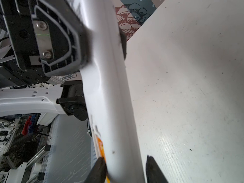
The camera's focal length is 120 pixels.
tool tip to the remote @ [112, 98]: 5.8 cm
